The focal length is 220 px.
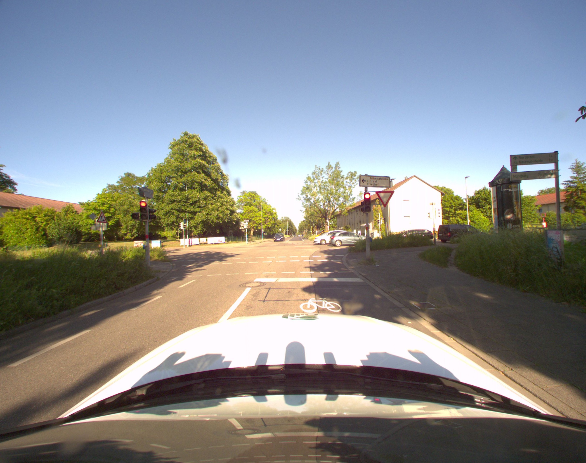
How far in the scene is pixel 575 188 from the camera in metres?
36.7

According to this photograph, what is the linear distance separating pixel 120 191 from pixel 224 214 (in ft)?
99.8

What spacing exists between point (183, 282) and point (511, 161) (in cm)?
933

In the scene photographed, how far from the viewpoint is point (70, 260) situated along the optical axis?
5910mm

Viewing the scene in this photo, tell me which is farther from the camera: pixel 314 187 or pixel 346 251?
pixel 314 187

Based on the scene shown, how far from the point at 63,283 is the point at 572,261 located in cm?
1079

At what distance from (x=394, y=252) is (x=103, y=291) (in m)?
11.9

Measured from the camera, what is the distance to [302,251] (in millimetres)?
16917

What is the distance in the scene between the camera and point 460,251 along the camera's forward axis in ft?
27.0

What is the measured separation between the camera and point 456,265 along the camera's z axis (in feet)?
25.4

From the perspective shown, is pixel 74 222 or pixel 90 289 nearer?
pixel 90 289

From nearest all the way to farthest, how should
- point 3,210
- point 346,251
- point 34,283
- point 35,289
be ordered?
1. point 35,289
2. point 34,283
3. point 346,251
4. point 3,210

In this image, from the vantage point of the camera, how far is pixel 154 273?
816cm

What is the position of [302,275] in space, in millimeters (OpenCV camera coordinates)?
(199, 1550, 7611)

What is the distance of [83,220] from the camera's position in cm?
3624

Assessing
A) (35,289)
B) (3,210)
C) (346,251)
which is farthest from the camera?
(3,210)

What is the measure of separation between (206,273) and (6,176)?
79386mm

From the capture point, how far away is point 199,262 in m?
12.4

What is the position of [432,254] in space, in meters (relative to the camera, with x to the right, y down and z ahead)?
(5.67, 1.02, 9.21)

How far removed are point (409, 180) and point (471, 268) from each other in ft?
113

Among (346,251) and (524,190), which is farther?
(524,190)

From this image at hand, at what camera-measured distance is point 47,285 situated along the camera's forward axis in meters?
4.82

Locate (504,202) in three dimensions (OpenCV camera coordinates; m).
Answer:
(14.64, -1.93, 15.46)
